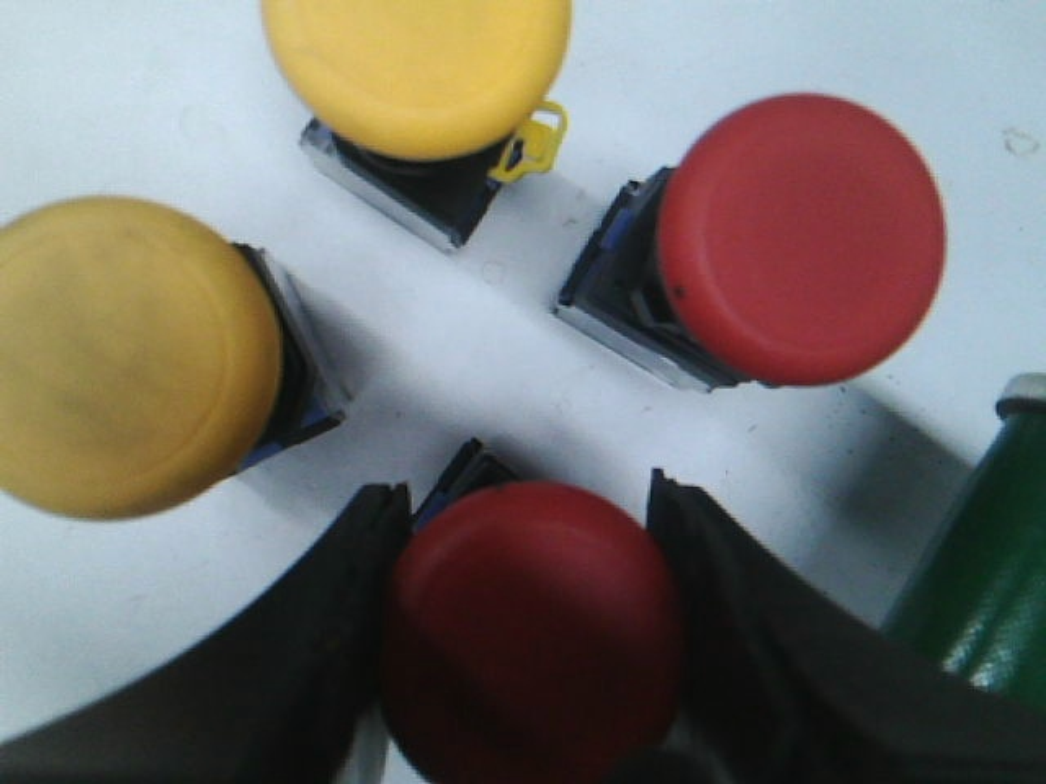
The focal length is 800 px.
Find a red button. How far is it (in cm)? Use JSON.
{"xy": [801, 224], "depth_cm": 10.4}
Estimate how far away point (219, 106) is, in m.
0.168
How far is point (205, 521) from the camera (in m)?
0.165
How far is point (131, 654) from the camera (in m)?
0.162
